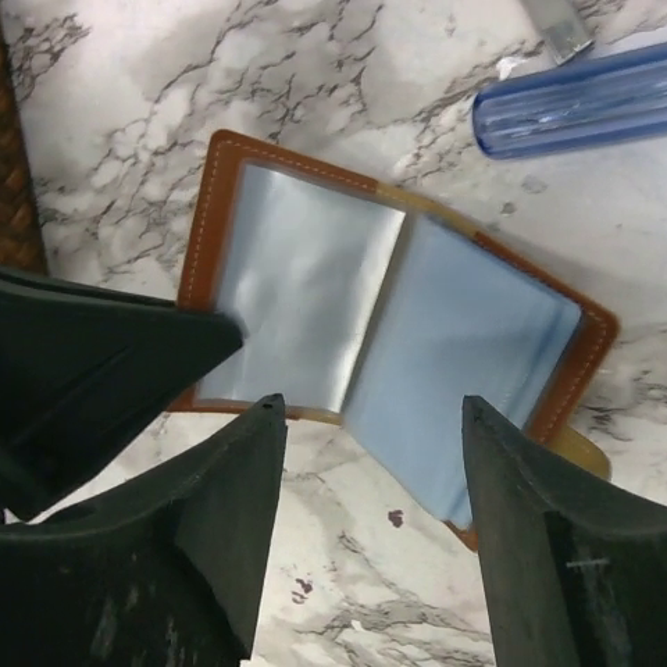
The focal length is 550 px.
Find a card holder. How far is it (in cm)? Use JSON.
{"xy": [371, 299], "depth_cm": 21.0}
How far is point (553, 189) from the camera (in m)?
0.178
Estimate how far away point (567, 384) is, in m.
0.177
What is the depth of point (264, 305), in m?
0.202
